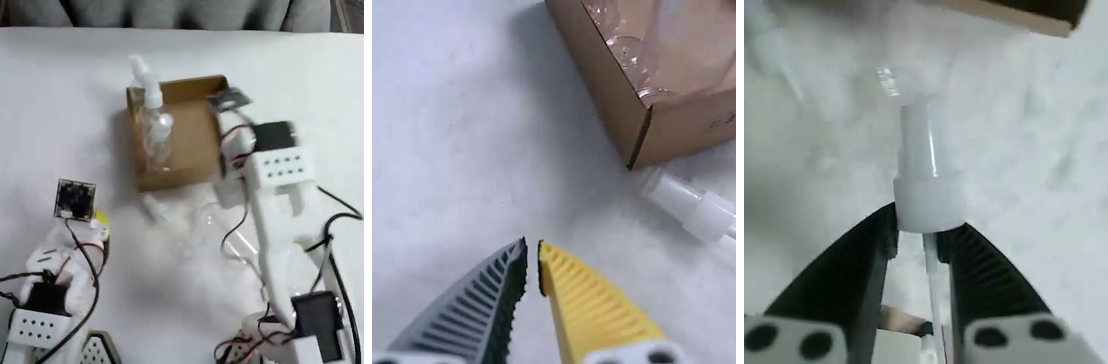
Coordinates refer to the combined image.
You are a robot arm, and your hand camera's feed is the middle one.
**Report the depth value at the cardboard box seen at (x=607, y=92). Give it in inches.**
7.1 in

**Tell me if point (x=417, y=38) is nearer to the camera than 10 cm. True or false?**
False

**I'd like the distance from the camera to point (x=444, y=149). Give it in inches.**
7.6 in

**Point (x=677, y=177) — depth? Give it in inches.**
7.1 in

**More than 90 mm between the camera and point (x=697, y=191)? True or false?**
True

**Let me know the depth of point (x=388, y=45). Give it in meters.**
0.228 m

